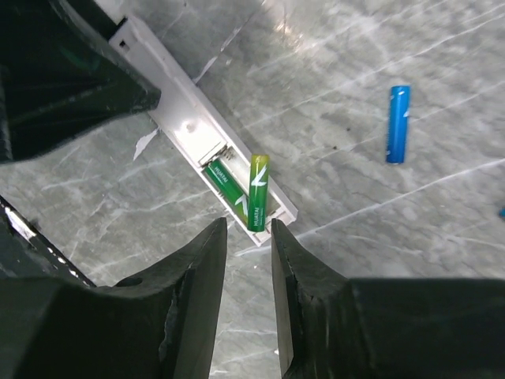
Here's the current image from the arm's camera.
if the hand moves 3.4 cm straight ahead, does it still fall short of the blue battery near [400, 92]
a: No
b: Yes
Answer:
b: Yes
if the hand moves 6 cm straight ahead, does it still fall short of the green battery near [260, 162]
a: Yes
b: No
Answer:
b: No
State whether the blue battery near [400, 92] appears left or right of the gripper.
a: left
b: right
Answer:
b: right
